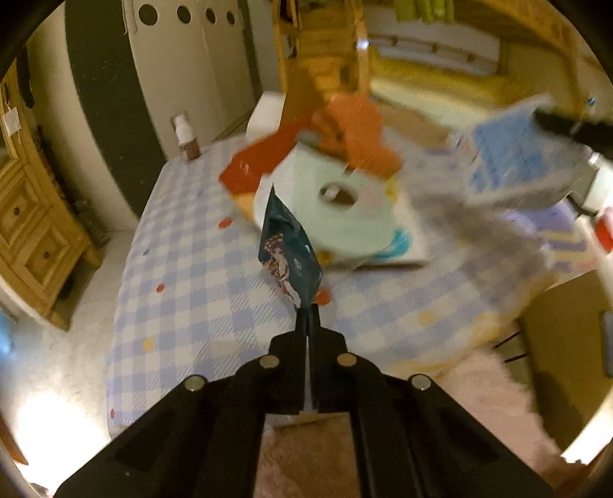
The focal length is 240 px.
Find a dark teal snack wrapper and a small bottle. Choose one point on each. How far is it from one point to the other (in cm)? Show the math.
Dark teal snack wrapper: at (286, 251), depth ≈ 12.8 cm
Small bottle: at (188, 142), depth ≈ 33.3 cm
Offset in the image plane ≈ 27.3 cm
Depth offset = 33.3 - 12.8 = 20.5 cm
Straight-line distance = √(offset in the image plane² + depth offset²) = √(27.3² + 20.5²) = 34.1 cm
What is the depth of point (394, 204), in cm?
20.8
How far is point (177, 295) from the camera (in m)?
0.175
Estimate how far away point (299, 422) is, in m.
0.109
